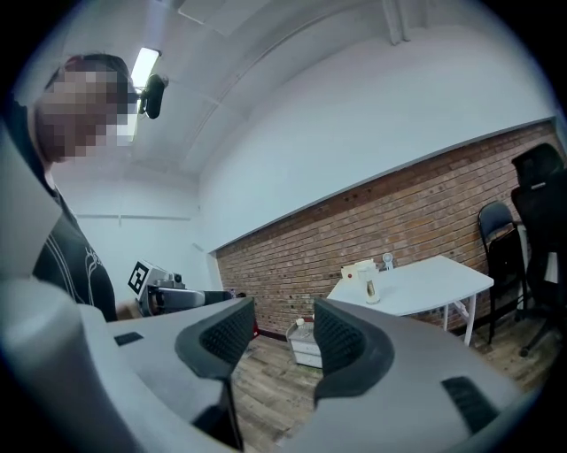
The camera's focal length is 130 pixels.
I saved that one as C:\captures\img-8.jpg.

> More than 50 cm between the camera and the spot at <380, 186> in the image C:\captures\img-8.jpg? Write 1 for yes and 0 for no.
1
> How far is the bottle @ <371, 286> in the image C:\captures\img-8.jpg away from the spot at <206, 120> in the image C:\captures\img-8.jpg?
approx 263 cm
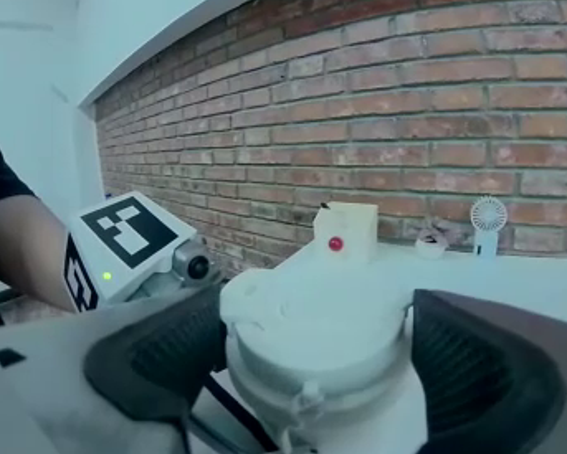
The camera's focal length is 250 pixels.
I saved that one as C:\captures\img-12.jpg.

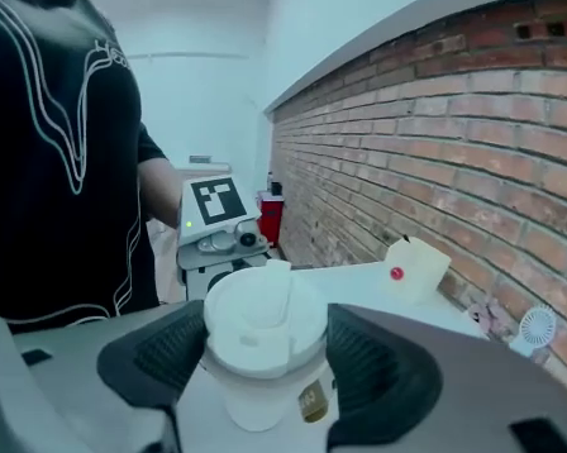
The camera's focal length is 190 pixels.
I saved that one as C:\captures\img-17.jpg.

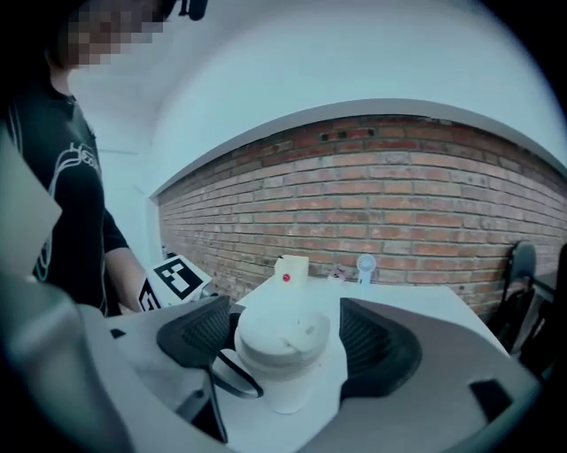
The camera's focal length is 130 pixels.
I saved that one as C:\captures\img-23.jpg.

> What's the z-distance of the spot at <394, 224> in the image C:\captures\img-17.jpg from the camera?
The camera is 57 cm from the spot at <394, 224> in the image C:\captures\img-17.jpg.
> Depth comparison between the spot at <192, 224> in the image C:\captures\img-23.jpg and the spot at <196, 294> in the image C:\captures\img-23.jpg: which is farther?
The spot at <192, 224> in the image C:\captures\img-23.jpg, I'd say.
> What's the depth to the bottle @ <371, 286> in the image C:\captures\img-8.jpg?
Somewhere near 47 cm.
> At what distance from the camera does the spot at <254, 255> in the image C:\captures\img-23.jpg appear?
Maybe 73 cm.
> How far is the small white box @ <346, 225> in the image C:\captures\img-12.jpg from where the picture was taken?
Approximately 50 cm.
